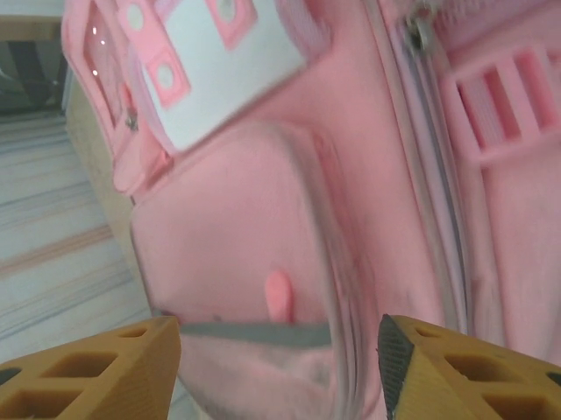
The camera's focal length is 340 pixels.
The point at x=483, y=376 is at a depth of 2.8 inches.
A straight line from the point at x=39, y=289 to the point at x=23, y=229 would be 4.6 inches long.
The range from the camera to the point at x=66, y=324 is 25.1 inches.
Of the two, the point at x=120, y=378 and the point at x=30, y=227, the one nearest the camera is the point at x=120, y=378.
The camera depth at the point at x=23, y=229 is 24.9 inches.
From the lens, the point at x=39, y=289 is about 24.7 inches away.
The camera depth at the point at x=21, y=34 is 21.3 inches.
As the crow flies, the point at x=66, y=324 to the point at x=120, y=378 is 28.0 inches.
